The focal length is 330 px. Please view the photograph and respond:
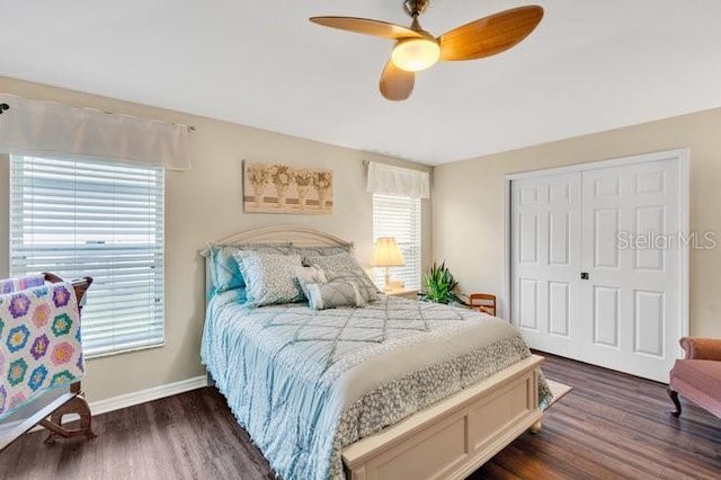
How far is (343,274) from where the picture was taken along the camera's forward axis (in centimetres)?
297

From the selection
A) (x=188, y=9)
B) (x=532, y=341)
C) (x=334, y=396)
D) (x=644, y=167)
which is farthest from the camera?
(x=532, y=341)

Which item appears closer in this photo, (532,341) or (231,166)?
(231,166)

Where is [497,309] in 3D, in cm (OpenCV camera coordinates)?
(167, 85, 407)

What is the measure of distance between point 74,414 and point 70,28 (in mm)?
2422

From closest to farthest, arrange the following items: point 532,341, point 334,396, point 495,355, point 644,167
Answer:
point 334,396 → point 495,355 → point 644,167 → point 532,341

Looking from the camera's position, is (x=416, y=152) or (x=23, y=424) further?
(x=416, y=152)

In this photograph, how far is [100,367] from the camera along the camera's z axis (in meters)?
2.48

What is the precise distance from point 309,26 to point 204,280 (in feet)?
7.17

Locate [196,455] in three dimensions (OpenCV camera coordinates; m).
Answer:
(-0.98, 1.29, 1.99)

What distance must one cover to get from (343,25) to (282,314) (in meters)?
1.69

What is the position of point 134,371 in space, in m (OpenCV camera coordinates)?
(-1.77, 1.03, 2.61)

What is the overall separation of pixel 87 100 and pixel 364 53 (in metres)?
2.09

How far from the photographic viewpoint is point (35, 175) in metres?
2.29

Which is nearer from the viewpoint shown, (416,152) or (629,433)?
(629,433)

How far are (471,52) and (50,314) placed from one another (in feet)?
8.13

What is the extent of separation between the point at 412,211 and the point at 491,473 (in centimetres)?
329

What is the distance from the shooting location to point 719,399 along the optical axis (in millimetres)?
1990

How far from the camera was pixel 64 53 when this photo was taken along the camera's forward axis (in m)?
1.98

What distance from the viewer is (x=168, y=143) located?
272 cm

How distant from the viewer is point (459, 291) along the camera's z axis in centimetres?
450

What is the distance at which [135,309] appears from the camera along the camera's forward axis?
264 centimetres

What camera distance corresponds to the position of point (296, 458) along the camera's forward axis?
143 centimetres
